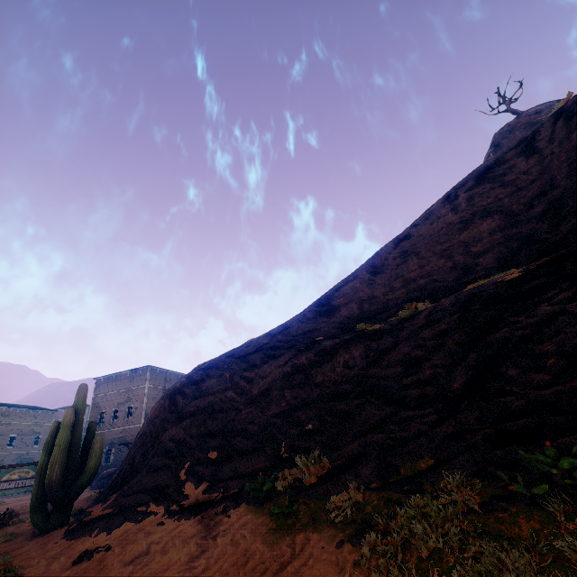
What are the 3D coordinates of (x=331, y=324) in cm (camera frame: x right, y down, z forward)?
(189, 157, 1276)

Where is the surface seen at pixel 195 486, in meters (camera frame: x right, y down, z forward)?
(-2.35, 4.98, 7.25)

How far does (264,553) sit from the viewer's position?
4.21 m

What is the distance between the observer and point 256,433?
8.55 m

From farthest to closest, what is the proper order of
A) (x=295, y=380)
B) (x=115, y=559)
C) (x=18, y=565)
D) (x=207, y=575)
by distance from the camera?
(x=295, y=380)
(x=18, y=565)
(x=115, y=559)
(x=207, y=575)

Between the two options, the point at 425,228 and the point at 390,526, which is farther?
the point at 425,228

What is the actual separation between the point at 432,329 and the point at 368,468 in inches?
163

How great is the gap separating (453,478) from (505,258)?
27.6 ft

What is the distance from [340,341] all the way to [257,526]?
19.7 ft

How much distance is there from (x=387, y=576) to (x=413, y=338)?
5.89 meters

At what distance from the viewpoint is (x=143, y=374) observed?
3275 cm

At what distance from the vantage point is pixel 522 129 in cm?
1839

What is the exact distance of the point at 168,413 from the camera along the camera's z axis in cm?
1166

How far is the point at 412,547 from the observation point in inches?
133

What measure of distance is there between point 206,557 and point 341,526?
224 cm

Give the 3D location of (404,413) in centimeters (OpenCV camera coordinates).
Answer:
(251, 271, 626)

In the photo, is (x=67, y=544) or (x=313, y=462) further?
(x=67, y=544)

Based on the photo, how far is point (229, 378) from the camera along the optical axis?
12.1 metres

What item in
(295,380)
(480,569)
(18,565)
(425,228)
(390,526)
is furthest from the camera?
(425,228)

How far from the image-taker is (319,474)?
5.79m

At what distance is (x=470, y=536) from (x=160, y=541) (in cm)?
533

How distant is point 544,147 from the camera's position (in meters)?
11.1

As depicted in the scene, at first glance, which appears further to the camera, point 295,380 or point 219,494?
point 295,380
